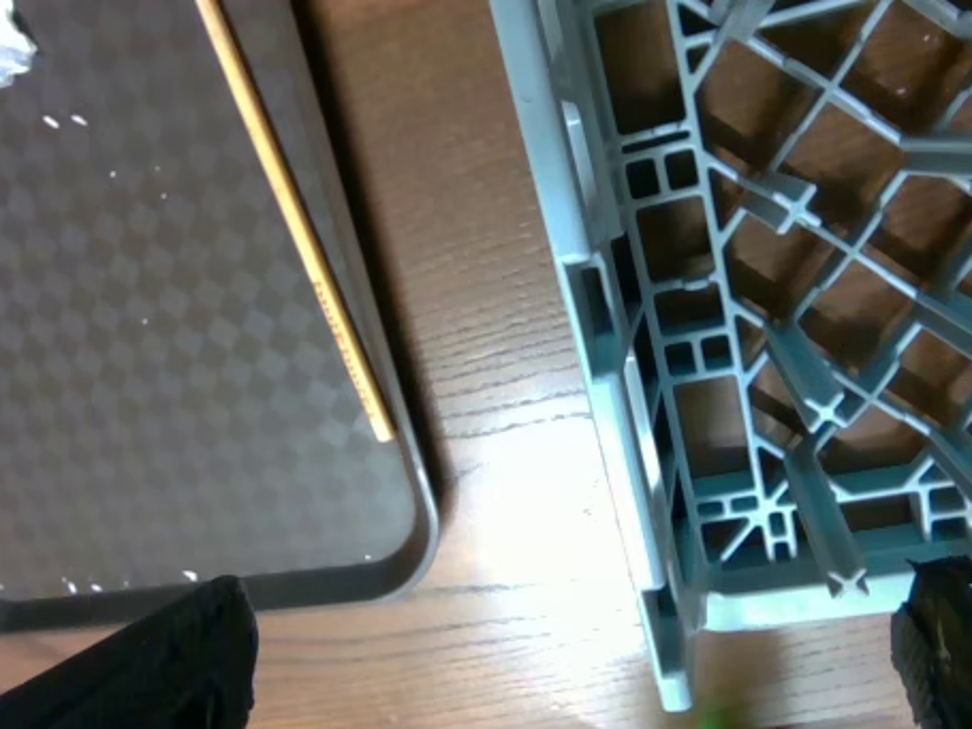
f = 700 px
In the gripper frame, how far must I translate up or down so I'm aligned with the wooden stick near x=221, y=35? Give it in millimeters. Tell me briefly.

Shift 82 mm up.

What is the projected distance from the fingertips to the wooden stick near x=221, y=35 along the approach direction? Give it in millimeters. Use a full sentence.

The remaining forward travel before the fingers are even with the wooden stick near x=221, y=35 is 213 mm.

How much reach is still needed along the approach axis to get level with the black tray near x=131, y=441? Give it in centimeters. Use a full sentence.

Moving straight along its axis, the tool tip reaches the level of the black tray near x=131, y=441 after 21.0 cm.

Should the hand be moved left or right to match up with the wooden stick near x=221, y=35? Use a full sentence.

The lateral correction needed for the wooden stick near x=221, y=35 is to the left.

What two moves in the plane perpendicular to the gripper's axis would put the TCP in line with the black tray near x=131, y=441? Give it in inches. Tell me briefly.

Go 8.1 in to the left and 3.5 in down.

